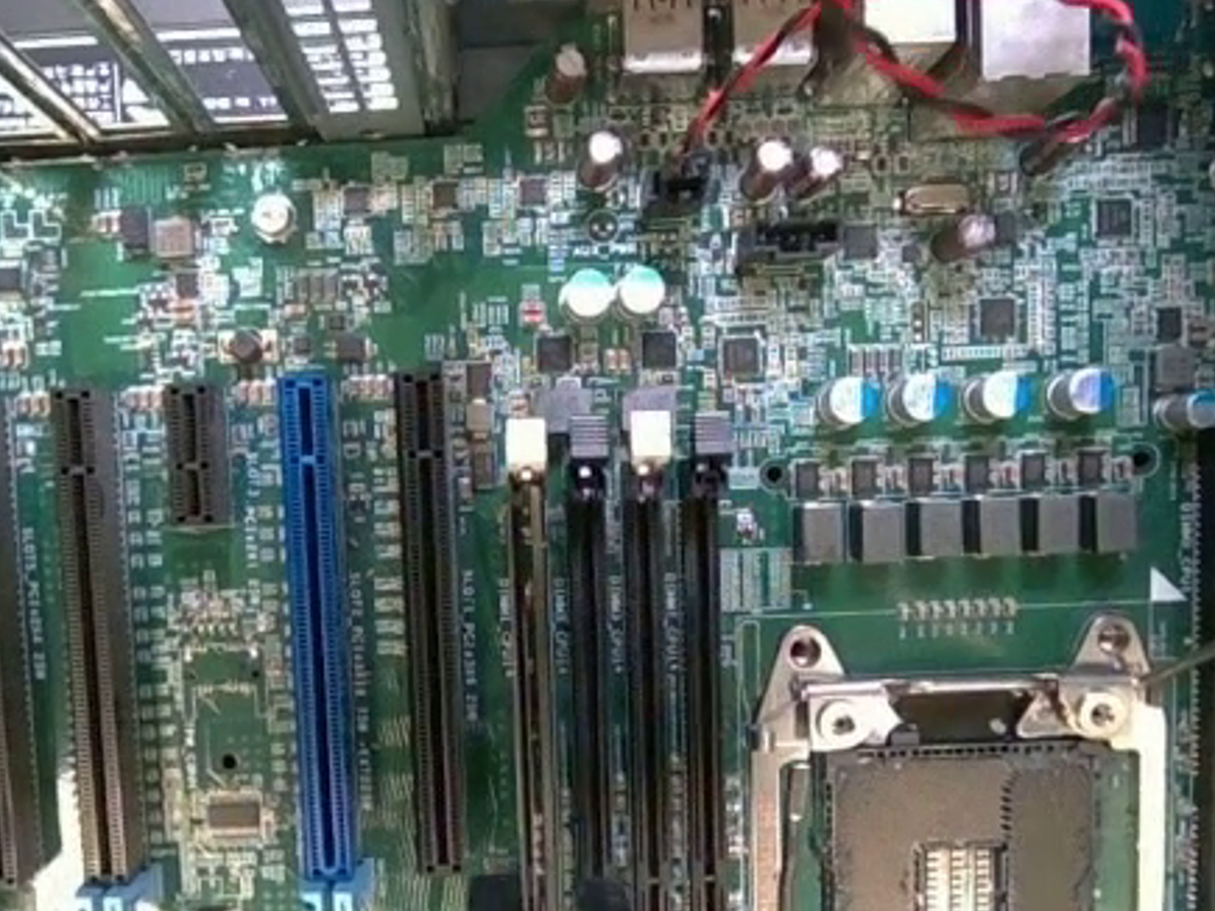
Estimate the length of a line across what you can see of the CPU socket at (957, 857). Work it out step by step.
Physical size ~ 7.8 cm
Edge pixels: (751, 861), (1167, 854)
Size in the image = sqrt((1167 - 751)**2 + (861 - 854)**2) = 416 px
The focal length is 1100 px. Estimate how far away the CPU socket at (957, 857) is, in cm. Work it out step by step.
Depth = focal length * physical size / size in the image = 1100 * 7.8 / 416 = 20.6 cm
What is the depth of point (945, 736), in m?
0.20
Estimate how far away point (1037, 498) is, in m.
0.20
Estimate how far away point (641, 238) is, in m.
0.20
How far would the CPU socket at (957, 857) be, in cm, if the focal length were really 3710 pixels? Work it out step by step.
Depth = focal length * physical size / size in the image = 3710 * 7.8 / 416 = 69.6 cm
